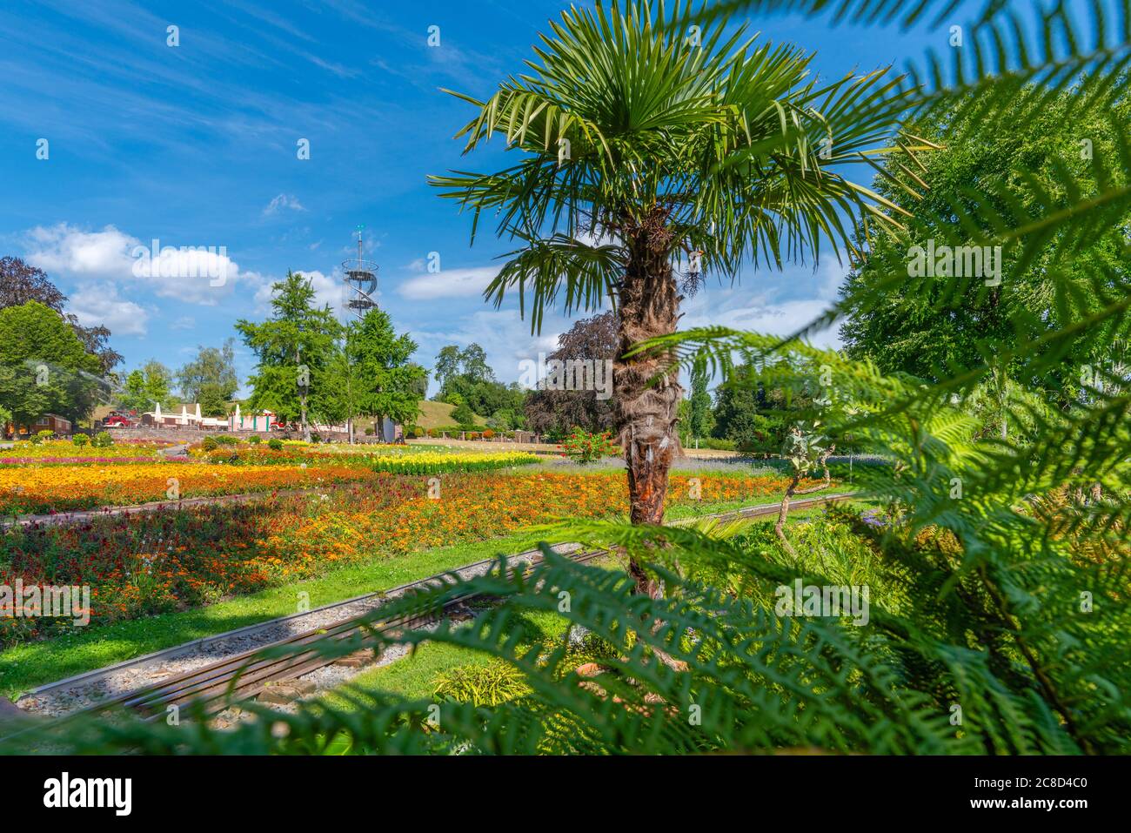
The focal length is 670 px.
Where along the depth axis is the green shrub at (481, 684), counting from the camera?
3.83 meters
What's the 3D distance the tree trunk at (637, 378) to the green shrub at (481, 684)?
2.02 meters
Any idea how far point (632, 215) is from point (574, 69)?
0.74 meters
